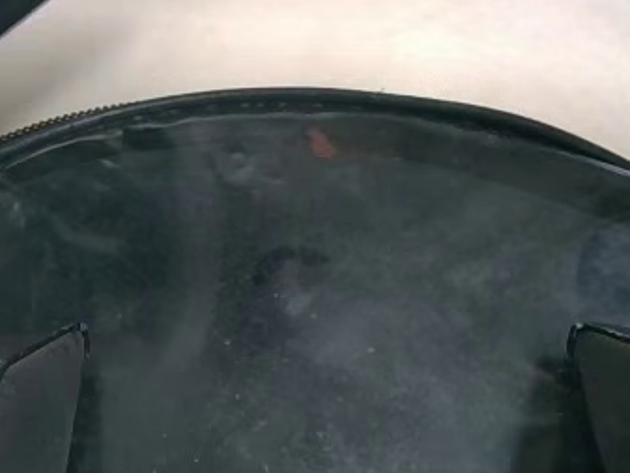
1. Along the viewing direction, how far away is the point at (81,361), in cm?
10.3 centimetres
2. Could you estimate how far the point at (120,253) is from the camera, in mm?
120 millimetres
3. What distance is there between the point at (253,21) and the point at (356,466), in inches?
5.3 inches
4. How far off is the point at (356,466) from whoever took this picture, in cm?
9.7 centimetres
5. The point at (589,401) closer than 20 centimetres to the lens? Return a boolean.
true
